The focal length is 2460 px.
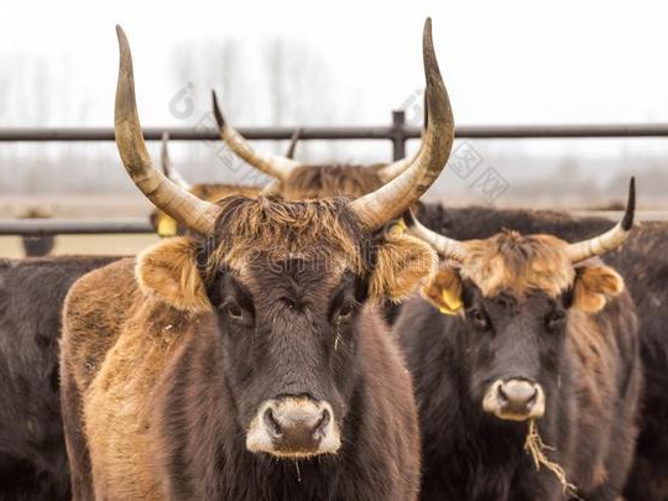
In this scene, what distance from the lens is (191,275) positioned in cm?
807

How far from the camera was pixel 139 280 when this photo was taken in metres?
8.03

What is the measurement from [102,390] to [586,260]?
12.7 ft

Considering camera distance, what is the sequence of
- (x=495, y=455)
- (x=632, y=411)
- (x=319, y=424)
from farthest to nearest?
(x=632, y=411), (x=495, y=455), (x=319, y=424)

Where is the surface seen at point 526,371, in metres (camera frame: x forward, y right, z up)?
(10.87, 0.85, -0.54)

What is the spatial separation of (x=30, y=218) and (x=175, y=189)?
10279 millimetres

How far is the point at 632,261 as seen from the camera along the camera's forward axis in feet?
49.1

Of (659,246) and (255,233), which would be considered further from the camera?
(659,246)

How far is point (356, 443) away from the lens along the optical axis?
26.8 feet

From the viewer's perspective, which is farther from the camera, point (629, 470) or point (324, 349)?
point (629, 470)

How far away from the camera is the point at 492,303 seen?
37.2 ft

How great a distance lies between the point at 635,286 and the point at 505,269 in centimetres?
364

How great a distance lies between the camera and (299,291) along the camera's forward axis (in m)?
7.54

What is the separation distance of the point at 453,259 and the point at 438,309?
51 centimetres

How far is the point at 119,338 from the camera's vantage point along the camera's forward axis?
10273 mm

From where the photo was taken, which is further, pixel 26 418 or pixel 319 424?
pixel 26 418

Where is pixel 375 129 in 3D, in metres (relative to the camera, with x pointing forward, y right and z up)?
(16.20, 0.27, 0.80)

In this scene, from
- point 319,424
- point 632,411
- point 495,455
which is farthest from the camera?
point 632,411

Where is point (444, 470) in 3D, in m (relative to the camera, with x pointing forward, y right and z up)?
(11.43, 0.52, -1.02)

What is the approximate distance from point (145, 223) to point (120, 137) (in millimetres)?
8380

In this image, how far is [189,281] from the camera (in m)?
8.07

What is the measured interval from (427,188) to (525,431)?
3497mm

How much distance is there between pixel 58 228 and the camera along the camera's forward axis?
51.4 ft
